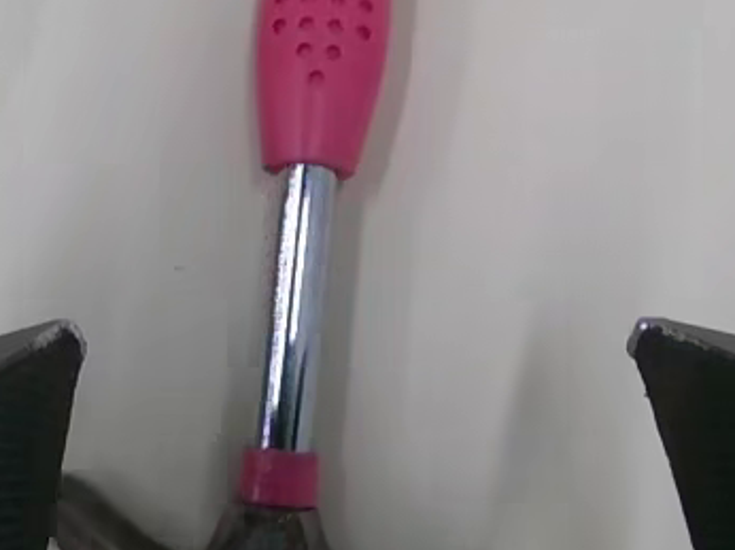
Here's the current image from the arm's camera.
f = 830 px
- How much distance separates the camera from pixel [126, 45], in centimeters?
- 14.1 cm.
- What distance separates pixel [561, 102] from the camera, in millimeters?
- 139 mm.
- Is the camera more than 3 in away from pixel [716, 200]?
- Yes.
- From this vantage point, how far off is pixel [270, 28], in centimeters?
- 13.2 cm.
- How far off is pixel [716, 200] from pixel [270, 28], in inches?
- 3.0 in.
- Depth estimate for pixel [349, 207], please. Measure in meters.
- 0.136 m.
